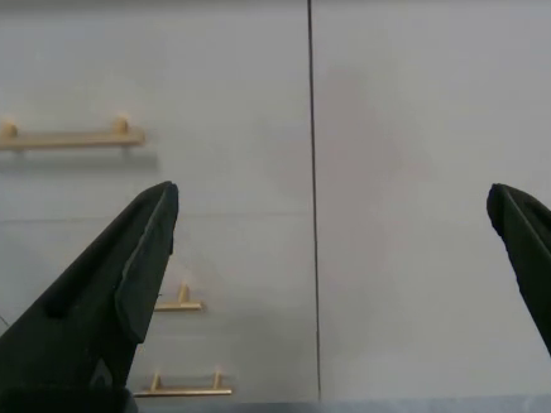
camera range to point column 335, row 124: 0.32 m.
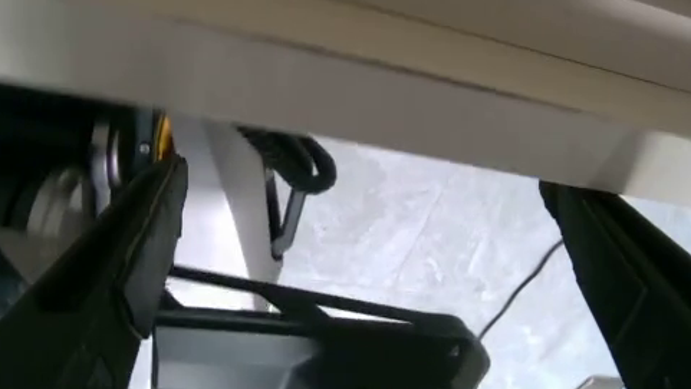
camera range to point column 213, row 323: 0.29 m.
